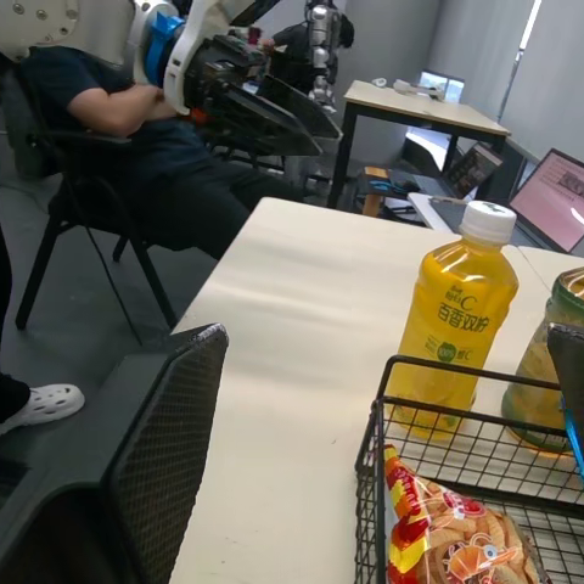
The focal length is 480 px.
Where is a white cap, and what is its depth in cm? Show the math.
Location: (488, 222)
Opposite edges: (463, 215), (512, 229)
Size in pixels = sqrt((512 - 463)^2 + (229 - 215)^2) = 51 px
Physical size ≈ 3.1 cm
Distance from the camera = focal length * physical size / size in pixels = 480 * 3.1 / 51 = 29.2 cm
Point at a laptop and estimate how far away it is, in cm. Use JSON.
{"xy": [566, 195], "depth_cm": 125.7}
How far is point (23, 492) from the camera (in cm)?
5.5
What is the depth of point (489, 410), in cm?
37.3
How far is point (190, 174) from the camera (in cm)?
124.8
